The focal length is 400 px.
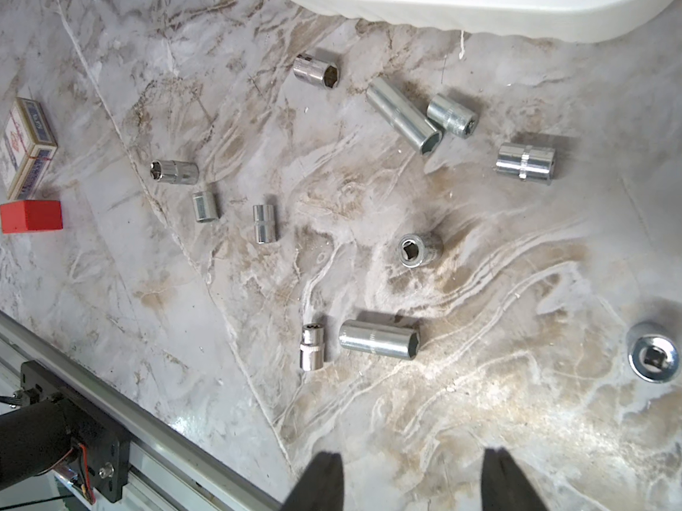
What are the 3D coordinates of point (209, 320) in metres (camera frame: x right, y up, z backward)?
(-0.101, -0.048, -0.346)

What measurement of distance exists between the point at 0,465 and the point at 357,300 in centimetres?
38.1

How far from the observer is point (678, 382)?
154 millimetres

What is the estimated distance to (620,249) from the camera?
16.3cm

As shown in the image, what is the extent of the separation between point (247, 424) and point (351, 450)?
3.82 inches

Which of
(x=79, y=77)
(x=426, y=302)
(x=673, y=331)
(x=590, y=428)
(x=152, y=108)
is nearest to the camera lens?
(x=673, y=331)

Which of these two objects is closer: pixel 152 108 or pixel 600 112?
pixel 600 112

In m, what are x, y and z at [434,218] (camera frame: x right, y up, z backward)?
(0.054, 0.020, -0.220)

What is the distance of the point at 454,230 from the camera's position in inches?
8.38

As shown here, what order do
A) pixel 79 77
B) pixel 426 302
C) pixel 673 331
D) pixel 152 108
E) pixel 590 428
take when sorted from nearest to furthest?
pixel 673 331
pixel 590 428
pixel 426 302
pixel 152 108
pixel 79 77

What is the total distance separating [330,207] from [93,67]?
0.302 m

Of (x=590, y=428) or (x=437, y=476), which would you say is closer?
(x=590, y=428)

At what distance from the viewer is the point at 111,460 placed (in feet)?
1.417

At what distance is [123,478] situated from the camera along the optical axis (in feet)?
1.419

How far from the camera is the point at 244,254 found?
12.41 inches

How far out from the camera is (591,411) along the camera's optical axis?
6.97 inches

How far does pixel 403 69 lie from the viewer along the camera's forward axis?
0.224 m

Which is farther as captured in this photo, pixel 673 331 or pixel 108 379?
pixel 108 379

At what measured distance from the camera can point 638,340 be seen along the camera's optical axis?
0.147m

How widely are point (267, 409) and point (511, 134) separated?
248 millimetres

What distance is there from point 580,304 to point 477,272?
2.10 inches

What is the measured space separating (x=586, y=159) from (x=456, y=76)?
80 millimetres

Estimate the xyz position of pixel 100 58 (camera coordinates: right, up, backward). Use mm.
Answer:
(-214, 170, -408)
